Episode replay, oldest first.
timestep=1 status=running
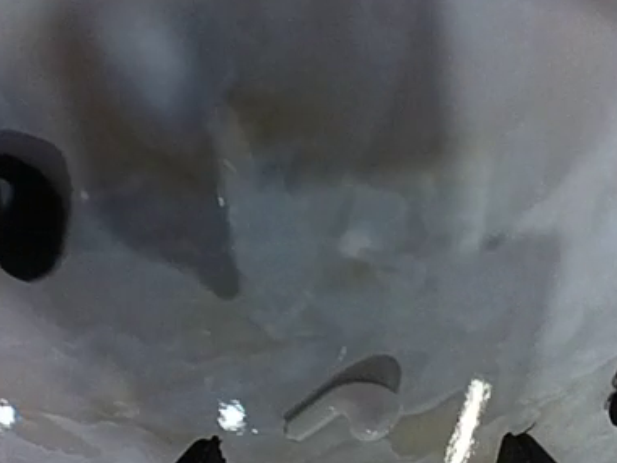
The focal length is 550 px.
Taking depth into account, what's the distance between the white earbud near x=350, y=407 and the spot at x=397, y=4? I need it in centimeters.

Somewhere around 10.4 centimeters.

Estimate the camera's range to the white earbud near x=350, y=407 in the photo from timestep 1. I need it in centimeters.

14.5 centimeters, roughly.

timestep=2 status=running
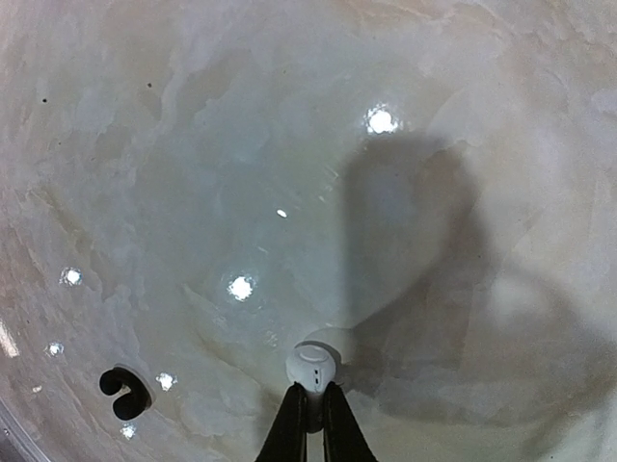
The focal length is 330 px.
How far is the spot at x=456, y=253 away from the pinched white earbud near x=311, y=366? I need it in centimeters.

About 5.5 centimeters.

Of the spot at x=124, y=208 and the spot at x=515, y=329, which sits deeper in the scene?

It's the spot at x=124, y=208.

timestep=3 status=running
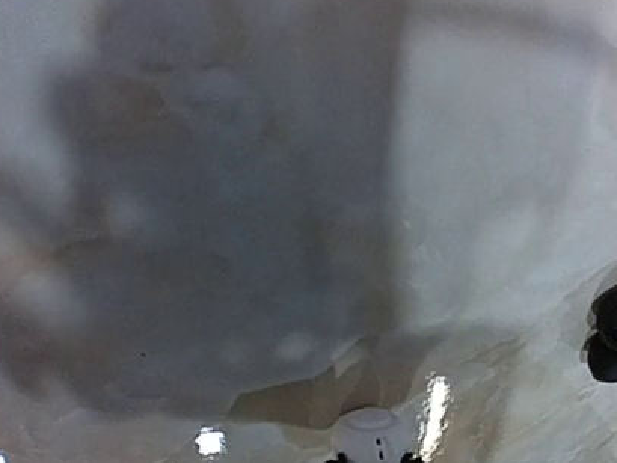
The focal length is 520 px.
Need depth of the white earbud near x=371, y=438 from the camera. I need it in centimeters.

Its depth is about 9.2 centimeters.

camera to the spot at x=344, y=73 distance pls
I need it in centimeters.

It's about 6.7 centimeters away.

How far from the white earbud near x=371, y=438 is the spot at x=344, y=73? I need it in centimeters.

It's about 6.6 centimeters.

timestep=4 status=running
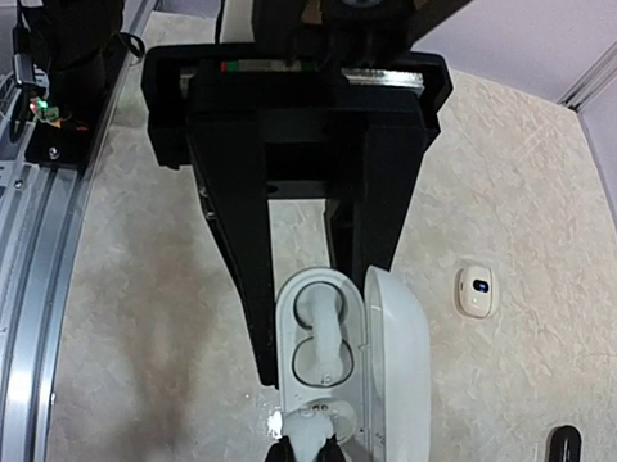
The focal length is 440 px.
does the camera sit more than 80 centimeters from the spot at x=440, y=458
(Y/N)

N

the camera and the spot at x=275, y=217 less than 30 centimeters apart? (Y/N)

N

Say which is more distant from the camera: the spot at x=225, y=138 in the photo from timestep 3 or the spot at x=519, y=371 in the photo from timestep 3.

It's the spot at x=519, y=371 in the photo from timestep 3.

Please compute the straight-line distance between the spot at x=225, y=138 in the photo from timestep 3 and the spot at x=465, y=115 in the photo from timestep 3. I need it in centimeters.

Just about 3.6 centimeters.

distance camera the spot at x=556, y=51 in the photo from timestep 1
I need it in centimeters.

It's roughly 9.4 centimeters from the lens.

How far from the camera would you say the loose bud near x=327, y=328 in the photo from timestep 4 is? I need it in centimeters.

About 11.2 centimeters from the camera.

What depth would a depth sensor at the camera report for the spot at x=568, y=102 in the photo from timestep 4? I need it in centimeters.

Roughly 70.4 centimeters from the viewpoint.

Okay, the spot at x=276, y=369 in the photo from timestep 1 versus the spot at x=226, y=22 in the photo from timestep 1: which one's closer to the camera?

The spot at x=226, y=22 in the photo from timestep 1 sits closer.

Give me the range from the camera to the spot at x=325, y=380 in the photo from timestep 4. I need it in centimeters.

The camera is 10.9 centimeters from the spot at x=325, y=380 in the photo from timestep 4.

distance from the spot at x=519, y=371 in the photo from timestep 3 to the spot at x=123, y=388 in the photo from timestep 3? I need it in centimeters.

Close to 8.7 centimeters.

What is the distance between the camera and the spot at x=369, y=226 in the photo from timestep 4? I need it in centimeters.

Somewhere near 12.4 centimeters.

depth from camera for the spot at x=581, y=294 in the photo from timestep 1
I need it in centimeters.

I'd estimate 13.2 centimeters.

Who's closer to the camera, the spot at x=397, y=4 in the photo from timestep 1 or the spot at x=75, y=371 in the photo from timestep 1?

The spot at x=397, y=4 in the photo from timestep 1 is in front.

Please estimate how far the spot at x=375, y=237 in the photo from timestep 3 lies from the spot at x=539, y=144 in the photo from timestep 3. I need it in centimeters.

roughly 3.2 centimeters

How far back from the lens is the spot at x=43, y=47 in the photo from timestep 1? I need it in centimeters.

The depth is 8.5 centimeters.

